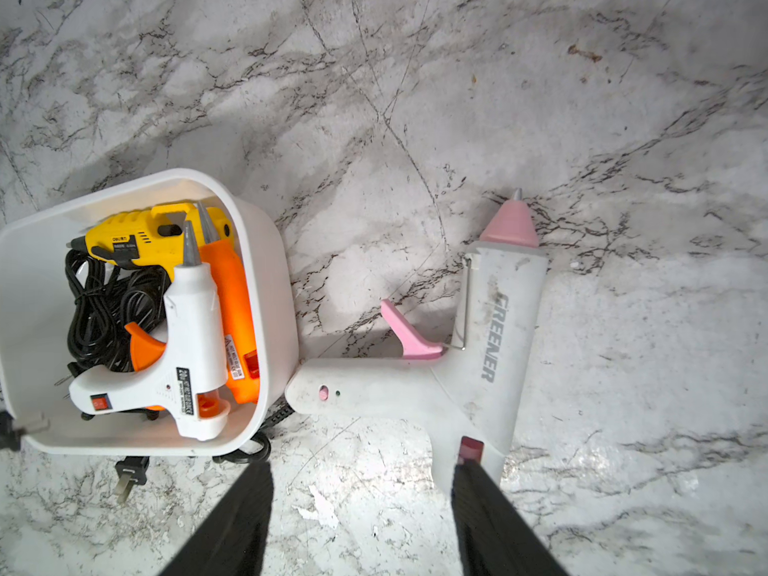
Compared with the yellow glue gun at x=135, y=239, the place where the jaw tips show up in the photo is lower.
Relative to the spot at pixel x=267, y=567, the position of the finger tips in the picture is higher.
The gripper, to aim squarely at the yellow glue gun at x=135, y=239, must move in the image up.
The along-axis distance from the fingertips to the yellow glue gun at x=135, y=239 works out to 161 millimetres.
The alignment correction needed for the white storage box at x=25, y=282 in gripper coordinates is 282 millimetres left and 30 millimetres down.
